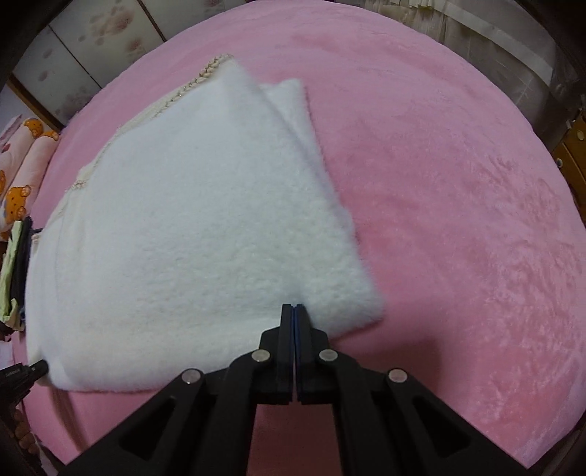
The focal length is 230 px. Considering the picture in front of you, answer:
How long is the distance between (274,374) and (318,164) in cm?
12.6

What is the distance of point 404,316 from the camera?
110 mm

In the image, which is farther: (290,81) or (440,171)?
(290,81)

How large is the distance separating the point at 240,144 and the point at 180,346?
0.149 m

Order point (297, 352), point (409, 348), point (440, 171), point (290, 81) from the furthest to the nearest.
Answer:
point (290, 81), point (440, 171), point (409, 348), point (297, 352)

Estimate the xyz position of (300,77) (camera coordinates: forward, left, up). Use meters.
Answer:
(0.184, -0.006, 0.181)

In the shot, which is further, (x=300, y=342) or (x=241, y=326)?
(x=241, y=326)

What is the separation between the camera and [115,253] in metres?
0.145

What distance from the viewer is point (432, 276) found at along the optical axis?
11.4cm

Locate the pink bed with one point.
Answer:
(457,190)

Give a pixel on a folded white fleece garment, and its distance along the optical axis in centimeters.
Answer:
(205,234), 13.5 centimeters

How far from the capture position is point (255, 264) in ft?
0.412

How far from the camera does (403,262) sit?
0.395ft

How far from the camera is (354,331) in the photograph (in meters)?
0.112

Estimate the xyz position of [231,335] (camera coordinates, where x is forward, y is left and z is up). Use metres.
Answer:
(0.118, 0.036, -0.048)

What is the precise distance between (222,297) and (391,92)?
0.222 meters

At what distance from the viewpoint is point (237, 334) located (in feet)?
0.387

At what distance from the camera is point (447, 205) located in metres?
0.122

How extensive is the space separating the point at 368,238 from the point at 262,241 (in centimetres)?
6.2
